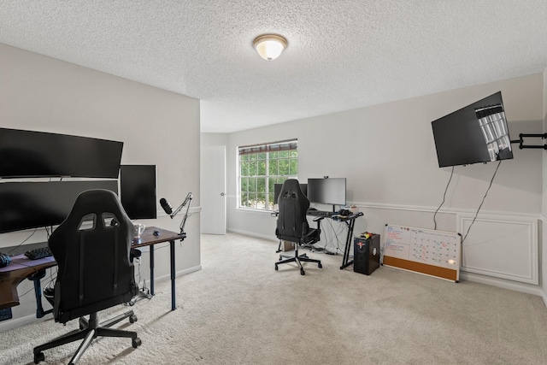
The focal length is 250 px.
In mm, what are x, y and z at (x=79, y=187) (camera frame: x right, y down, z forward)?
(-1786, 47, 2336)

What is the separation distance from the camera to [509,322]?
7.53ft

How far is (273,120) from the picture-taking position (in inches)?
199

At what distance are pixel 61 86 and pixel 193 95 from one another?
1446 millimetres

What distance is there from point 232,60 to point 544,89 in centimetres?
336

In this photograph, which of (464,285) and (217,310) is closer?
(217,310)

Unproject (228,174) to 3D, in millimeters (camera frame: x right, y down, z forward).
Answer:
(-1129, -194, 6398)

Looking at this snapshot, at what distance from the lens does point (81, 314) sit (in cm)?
168

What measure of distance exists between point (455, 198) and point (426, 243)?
2.30 ft

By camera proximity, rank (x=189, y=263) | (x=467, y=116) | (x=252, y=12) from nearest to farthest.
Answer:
(x=252, y=12), (x=467, y=116), (x=189, y=263)

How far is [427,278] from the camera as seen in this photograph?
3.32 m

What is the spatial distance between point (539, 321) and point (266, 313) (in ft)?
8.16

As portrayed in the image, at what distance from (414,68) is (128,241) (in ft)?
10.4

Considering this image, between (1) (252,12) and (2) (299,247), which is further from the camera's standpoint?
(2) (299,247)

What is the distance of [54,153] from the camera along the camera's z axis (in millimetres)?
2289

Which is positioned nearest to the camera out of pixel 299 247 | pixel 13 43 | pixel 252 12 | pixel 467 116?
pixel 252 12

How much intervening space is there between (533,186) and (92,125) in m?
4.93

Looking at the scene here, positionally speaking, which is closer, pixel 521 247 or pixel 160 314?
pixel 160 314

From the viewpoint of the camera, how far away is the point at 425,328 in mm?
2219

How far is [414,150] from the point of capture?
3.67 metres

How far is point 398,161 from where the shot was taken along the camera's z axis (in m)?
3.81

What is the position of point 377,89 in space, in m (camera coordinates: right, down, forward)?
(1.36, -1.22, 3.34)

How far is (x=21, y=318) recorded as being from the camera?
91.5 inches
